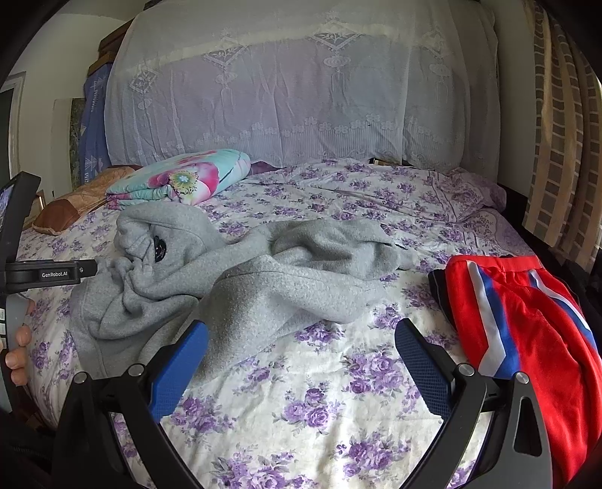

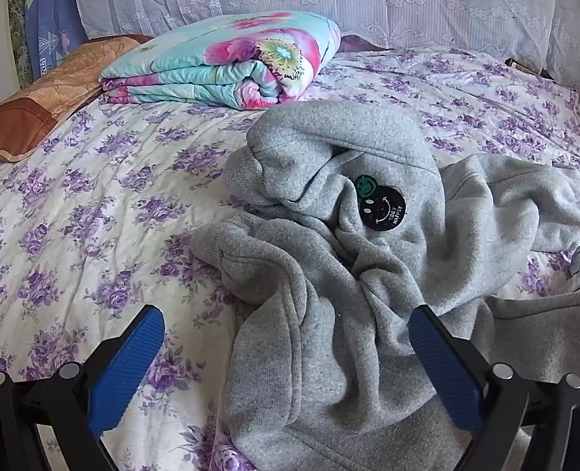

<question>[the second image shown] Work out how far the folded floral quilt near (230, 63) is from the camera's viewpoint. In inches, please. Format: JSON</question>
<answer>{"value_in": 16.7}</answer>
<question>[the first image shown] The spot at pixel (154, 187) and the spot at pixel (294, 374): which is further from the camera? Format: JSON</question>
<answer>{"value": "spot at pixel (154, 187)"}</answer>
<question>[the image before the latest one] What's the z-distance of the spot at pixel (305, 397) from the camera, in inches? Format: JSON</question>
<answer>{"value_in": 7.6}</answer>
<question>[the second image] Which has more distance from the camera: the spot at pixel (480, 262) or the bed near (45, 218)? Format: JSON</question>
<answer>{"value": "bed near (45, 218)"}</answer>
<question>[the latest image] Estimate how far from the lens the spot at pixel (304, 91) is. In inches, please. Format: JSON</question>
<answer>{"value_in": 20.0}</answer>
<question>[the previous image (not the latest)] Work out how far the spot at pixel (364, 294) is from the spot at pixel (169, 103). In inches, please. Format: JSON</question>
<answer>{"value_in": 43.6}</answer>
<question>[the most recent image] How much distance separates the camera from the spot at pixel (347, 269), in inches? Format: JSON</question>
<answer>{"value_in": 8.2}</answer>
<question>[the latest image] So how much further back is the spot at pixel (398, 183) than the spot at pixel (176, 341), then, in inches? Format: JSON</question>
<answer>{"value_in": 1.4}</answer>
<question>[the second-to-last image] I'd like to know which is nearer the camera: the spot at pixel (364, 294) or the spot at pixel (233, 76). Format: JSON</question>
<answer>{"value": "spot at pixel (364, 294)"}</answer>
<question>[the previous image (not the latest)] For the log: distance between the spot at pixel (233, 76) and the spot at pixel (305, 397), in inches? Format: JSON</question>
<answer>{"value_in": 40.4}</answer>
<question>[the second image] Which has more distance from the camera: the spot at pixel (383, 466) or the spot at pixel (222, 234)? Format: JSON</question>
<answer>{"value": "spot at pixel (222, 234)"}</answer>
